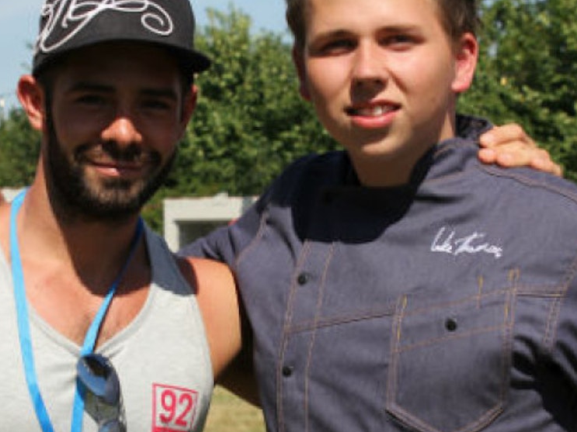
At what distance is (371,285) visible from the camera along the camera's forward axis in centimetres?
267

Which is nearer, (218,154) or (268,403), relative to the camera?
(268,403)

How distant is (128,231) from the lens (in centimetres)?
299

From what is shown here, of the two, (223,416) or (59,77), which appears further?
(223,416)

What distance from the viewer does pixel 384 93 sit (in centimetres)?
257

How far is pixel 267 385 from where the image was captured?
2.83 metres

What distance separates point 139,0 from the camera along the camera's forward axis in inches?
109

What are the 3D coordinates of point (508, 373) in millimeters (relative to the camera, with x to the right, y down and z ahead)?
(419, 301, 2446)

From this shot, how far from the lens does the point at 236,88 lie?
3461cm

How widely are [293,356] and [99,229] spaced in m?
0.55

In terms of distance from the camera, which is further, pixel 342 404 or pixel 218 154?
pixel 218 154

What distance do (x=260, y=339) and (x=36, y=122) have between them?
2.41ft

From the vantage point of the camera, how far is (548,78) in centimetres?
3036

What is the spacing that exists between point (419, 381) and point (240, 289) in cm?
65

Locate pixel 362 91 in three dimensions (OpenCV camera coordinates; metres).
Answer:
(0.15, -0.25, 2.58)

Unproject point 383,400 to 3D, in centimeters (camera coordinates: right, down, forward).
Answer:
(19, 37, 255)

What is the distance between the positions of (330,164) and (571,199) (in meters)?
0.73

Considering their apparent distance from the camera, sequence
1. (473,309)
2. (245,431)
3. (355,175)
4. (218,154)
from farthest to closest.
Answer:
(218,154)
(245,431)
(355,175)
(473,309)

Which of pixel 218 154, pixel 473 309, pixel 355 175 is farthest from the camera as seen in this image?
pixel 218 154

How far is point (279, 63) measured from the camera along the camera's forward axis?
34.7 meters

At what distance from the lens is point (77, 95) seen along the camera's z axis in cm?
278

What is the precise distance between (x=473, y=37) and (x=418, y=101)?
0.93 feet

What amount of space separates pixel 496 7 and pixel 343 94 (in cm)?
3321
